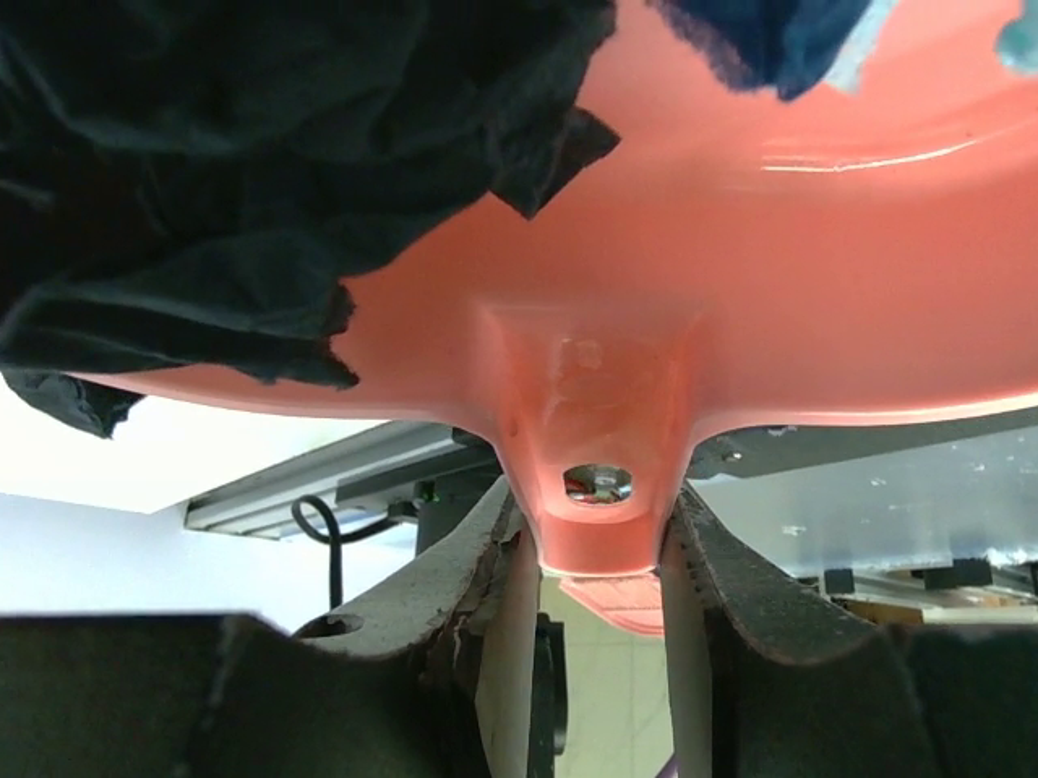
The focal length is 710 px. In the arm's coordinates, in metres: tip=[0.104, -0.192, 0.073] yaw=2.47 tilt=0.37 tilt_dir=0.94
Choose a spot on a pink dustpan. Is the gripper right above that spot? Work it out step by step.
Pink dustpan: at (975, 242)
Where the gripper would land: (600, 269)
Gap right in the picture ≈ 0.051 m
Gap up in the picture ≈ 0.066 m
Picture right, in the arm's axes = (cos(yaw), sin(yaw)) = (cos(2.47), sin(2.47)) = (-0.783, 0.622)
Picture up, in the arm's axes = (-sin(yaw), cos(yaw)) = (-0.622, -0.783)
Move = gap right × picture right + gap up × picture up = 0.051 × (-0.783, 0.622) + 0.066 × (-0.622, -0.783) = (-0.081, -0.020) m
New position = tip + move = (0.104, -0.192) + (-0.081, -0.020) = (0.023, -0.212) m
Distance to move = √((-0.081)² + (-0.020)²) = 0.083 m
Lined up (within 0.02 m)? 0.083 ≥ 0.02, so no
